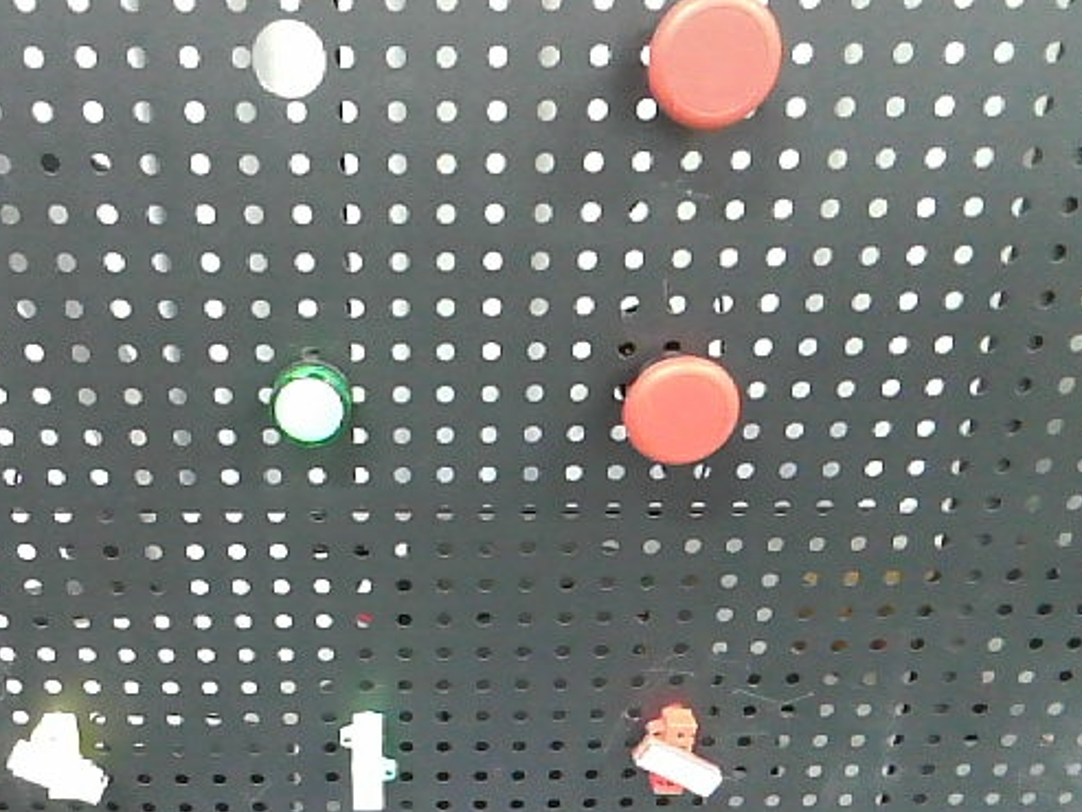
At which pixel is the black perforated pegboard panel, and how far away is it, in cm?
(310, 508), 40.3 cm
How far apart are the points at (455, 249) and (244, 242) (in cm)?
7.0
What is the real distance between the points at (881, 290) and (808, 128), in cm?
6.2
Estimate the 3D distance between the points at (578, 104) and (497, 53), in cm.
3.0
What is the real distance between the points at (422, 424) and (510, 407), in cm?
3.2
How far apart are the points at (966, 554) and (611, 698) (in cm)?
14.9
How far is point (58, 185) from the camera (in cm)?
35.1
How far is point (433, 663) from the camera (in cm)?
43.4
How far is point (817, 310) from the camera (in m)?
0.374
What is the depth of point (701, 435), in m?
0.366
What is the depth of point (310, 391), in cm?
36.9
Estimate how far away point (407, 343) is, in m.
0.375
